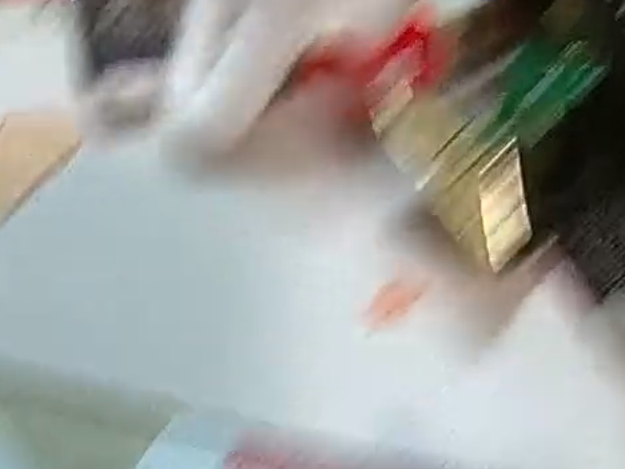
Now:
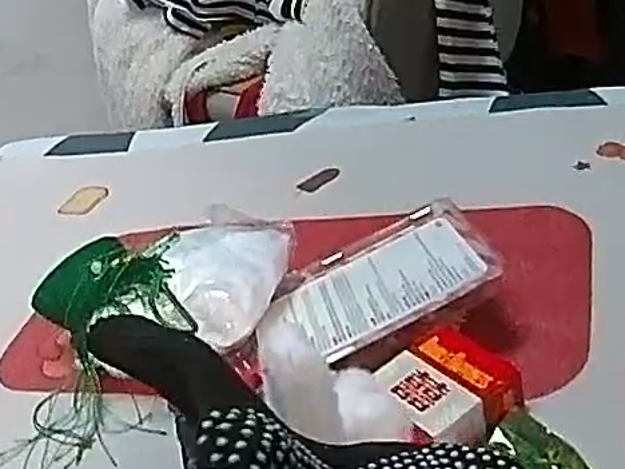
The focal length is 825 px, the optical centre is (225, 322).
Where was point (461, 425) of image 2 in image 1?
[481, 14]
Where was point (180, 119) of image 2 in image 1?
out of view
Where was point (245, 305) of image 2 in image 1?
out of view
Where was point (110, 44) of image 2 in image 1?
out of view
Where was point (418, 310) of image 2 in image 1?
out of view
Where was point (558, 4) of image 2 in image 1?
out of view
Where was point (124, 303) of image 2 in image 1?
out of view
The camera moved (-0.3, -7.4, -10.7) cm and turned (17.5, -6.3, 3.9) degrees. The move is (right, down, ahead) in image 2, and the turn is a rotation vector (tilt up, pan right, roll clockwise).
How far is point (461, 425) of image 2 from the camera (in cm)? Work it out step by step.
Same point in image 1: (481, 14)
Lens distortion: too large to triangulate
Estimated depth ≈ 35.6 cm
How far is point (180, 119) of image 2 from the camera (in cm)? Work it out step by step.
Same point in image 1: out of view, so can't triangulate
Estimated depth ≈ 106.2 cm
